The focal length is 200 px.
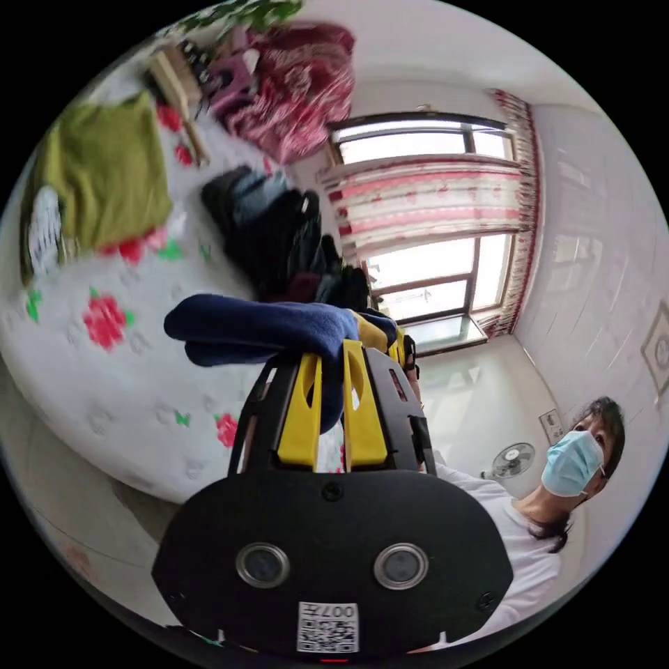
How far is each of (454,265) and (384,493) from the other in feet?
9.961

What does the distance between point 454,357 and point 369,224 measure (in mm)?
2487

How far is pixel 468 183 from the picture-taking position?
4.489ft

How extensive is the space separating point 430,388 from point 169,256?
3226mm

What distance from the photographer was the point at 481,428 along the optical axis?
2142mm

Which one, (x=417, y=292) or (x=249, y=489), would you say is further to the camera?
(x=417, y=292)

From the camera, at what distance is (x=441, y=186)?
1457 mm

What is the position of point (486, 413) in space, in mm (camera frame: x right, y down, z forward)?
(2142, 1047, 2237)

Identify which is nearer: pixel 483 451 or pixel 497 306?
pixel 483 451

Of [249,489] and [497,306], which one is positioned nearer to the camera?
[249,489]

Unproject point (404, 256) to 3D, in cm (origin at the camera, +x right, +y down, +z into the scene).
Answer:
(88.2, -110.9, 236.0)

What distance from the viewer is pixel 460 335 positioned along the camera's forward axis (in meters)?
2.979

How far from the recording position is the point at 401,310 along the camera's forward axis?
3057 millimetres

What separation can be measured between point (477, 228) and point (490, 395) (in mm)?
2316

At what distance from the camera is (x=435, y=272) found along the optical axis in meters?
2.508

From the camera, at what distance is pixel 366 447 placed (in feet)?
0.215

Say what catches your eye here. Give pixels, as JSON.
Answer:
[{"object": "dark blue long sleeve", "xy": [257, 331]}, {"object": "red patterned blanket", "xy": [300, 76]}, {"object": "green garment", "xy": [105, 174]}, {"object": "mask", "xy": [579, 460]}]

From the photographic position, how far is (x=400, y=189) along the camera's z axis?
1562mm
